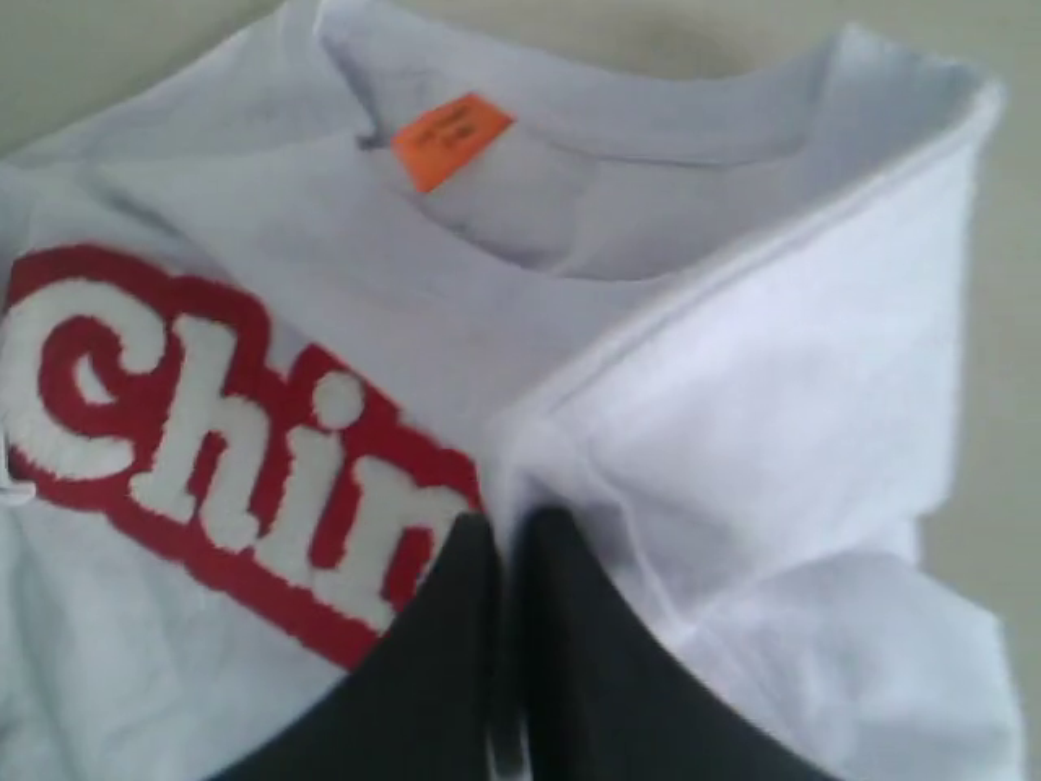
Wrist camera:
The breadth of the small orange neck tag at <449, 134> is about 1.8 centimetres.
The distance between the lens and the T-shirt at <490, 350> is 21.1 centimetres.
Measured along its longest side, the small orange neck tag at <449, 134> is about 3.2 centimetres.
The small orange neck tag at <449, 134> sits 23.0 centimetres from the camera.
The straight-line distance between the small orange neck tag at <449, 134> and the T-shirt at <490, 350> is 6.6 centimetres.
